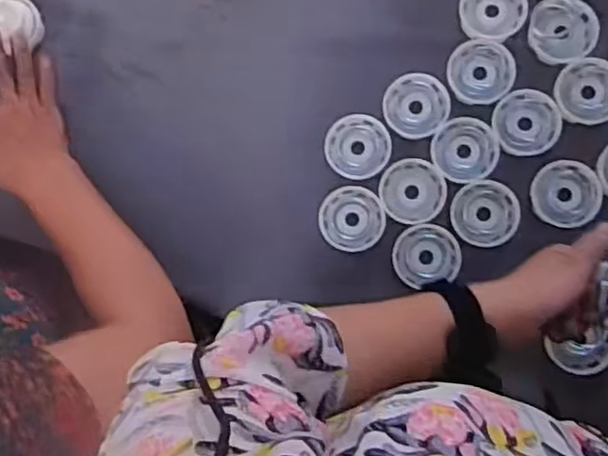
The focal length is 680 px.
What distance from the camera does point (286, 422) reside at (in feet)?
1.095

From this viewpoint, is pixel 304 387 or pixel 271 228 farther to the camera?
pixel 271 228

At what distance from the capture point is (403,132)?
0.650 m

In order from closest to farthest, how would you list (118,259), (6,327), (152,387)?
1. (152,387)
2. (6,327)
3. (118,259)

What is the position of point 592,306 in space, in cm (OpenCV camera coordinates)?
(20.6, 5.6, 49.8)

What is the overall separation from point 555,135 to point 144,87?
0.397 m

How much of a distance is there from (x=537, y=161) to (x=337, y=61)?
0.696 feet

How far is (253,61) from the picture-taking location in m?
0.687

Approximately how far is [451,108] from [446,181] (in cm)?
6.9

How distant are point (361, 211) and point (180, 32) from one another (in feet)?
0.844

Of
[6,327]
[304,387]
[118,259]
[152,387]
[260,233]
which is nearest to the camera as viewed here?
[152,387]

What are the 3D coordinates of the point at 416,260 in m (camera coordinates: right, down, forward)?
(0.105, 0.030, 0.645)

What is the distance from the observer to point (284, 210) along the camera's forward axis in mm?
669

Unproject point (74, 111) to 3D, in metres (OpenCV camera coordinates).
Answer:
(-0.229, -0.116, 0.676)

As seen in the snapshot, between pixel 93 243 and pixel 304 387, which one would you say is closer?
pixel 304 387

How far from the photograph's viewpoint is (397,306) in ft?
1.453

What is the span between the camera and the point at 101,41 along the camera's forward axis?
0.683 meters

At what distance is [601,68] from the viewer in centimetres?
62.2

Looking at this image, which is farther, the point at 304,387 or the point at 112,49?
the point at 112,49

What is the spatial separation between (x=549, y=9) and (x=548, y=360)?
1.051 feet

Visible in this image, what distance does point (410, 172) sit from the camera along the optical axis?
0.647m

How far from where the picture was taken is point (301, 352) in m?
0.409

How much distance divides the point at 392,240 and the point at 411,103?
0.131 m
